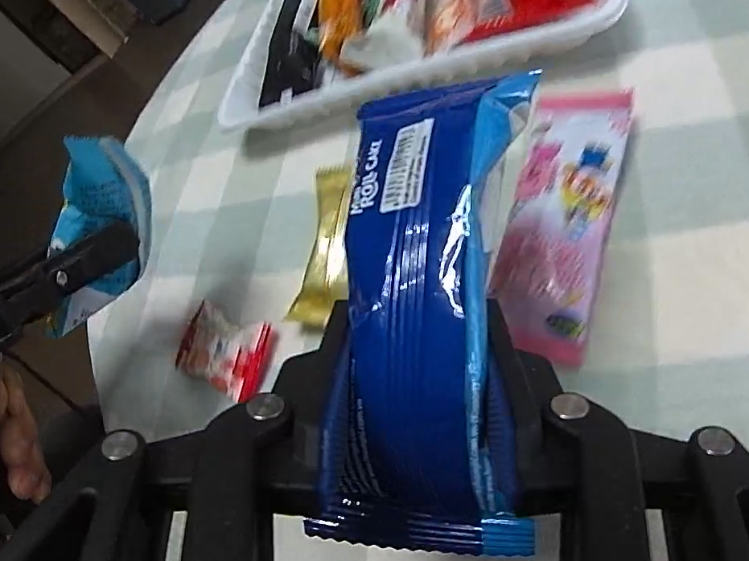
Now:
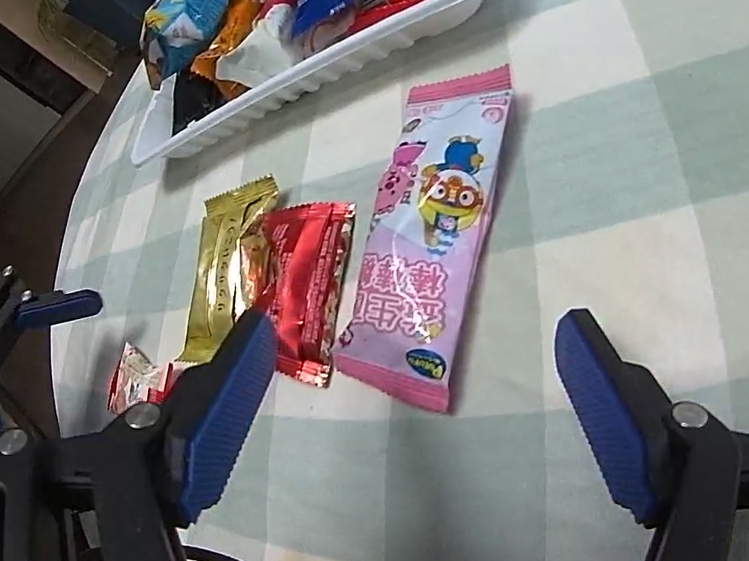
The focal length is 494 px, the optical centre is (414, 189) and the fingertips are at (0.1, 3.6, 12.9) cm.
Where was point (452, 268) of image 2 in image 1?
[587, 249]
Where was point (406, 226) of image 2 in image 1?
[550, 211]
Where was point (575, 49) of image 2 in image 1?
[676, 85]
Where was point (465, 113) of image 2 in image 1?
[595, 124]
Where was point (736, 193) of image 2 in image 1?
out of view
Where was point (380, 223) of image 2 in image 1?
[525, 207]
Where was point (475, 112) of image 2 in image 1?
[604, 124]
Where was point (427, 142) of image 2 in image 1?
[563, 143]
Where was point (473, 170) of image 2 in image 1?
[605, 171]
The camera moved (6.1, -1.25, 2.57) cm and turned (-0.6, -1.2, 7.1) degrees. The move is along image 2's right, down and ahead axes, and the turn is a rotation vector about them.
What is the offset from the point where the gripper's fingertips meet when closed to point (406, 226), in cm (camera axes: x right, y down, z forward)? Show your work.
In image 1: (550, 211)
Lens distortion: small
Without the rotation = (550, 211) rotated by (0.6, 1.2, -7.1) degrees = (563, 188)
Parallax in x = 563 − 406 = 157 px
Pixels from centre = 563 − 414 = 149 px
Depth = (focal length × move right − pixels from centre × move ahead) / parallax = (494 × 6.1 − 149 × 2.57) / 157 = (3013.4 − 382.93) / 157 = 2630.47 / 157 = 16.8 cm
Right of the camera = (x − centre x) × depth / focal length = (406 − 414) × 16.8 / 494 = -0.3 cm
Down from the camera = (y − centre y) × depth / focal length = (226 − 189) × 16.8 / 494 = 1.3 cm
From the fingertips = (right, down, depth) − fingertips = (-0.3, 1.3, 16.8) − (0.1, 3.6, 12.9) = (-0.4, -2.3, 3.9) cm
Between the fingers? no
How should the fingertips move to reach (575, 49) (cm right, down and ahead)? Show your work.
In image 1: (676, 85)
Lens distortion: too large to triangulate
Estimated depth ≈ 18.4 cm
Right of the camera ≈ 6.4 cm
Down from the camera ≈ -5.6 cm
From the fingertips = (right, down, depth) − fingertips = (6.4, -5.6, 18.4) − (0.1, 3.6, 12.9) = (6.3, -9.2, 5.5) cm
Between the fingers? no
